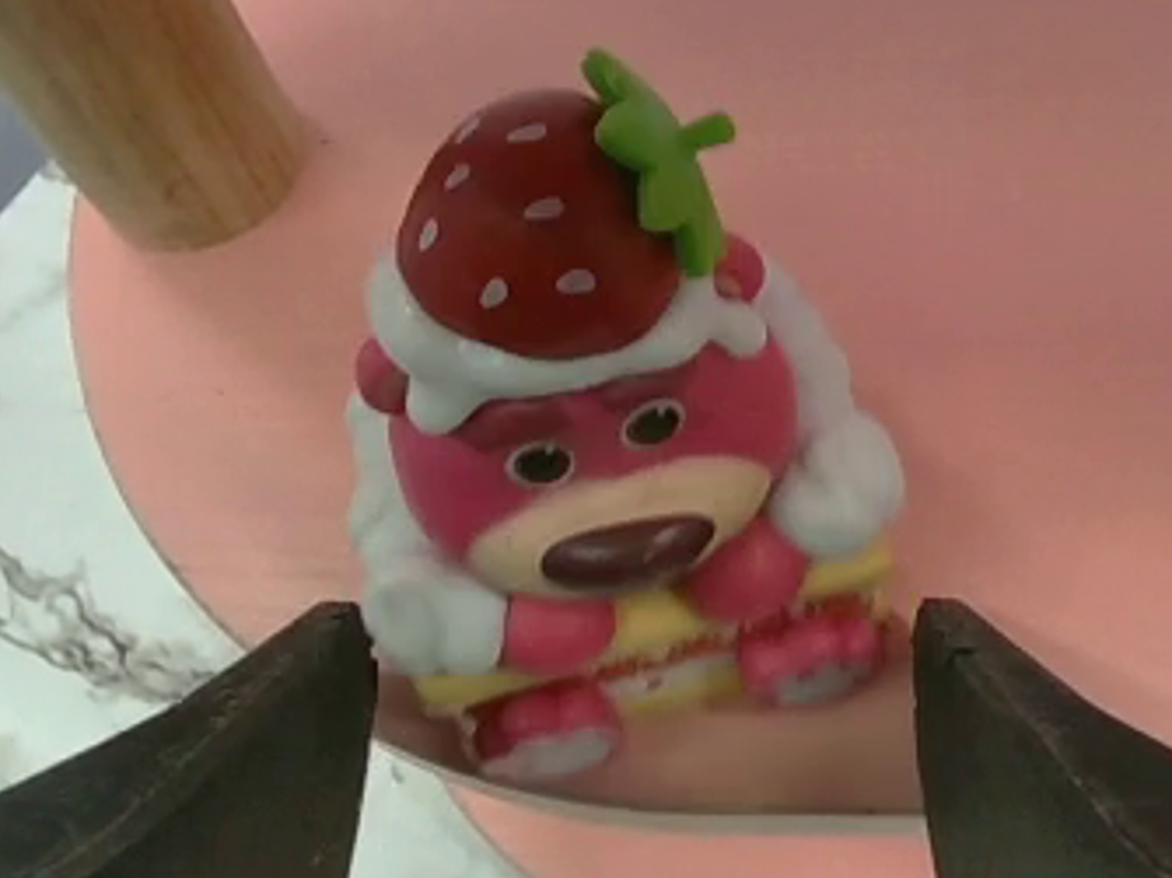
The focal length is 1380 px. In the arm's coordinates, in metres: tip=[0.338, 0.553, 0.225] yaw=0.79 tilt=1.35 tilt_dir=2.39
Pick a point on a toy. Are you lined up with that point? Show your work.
Toy: pixel (627, 494)
Going straight down, the gripper lands at: (639, 640)
Offset right in the image ~ 0.005 m
Offset up in the image ~ -0.002 m
Image right, in the arm's axes = (cos(yaw), sin(yaw)) = (cos(0.79), sin(0.79)) = (0.704, 0.710)
Image up, in the arm's axes = (-sin(yaw), cos(yaw)) = (-0.710, 0.704)
Move = offset right * image right + offset up * image up = 0.005 * (0.704, 0.710) + (-0.002) * (-0.710, 0.704) = (0.005, 0.002) m
Goal = tip + move = (0.338, 0.553) + (0.005, 0.002) = (0.343, 0.555) m
Distance to move = sqrt(0.005**2 + 0.002**2) = 0.005 m
Lined up (within 0.02 m)? 0.005 < 0.02, so yes
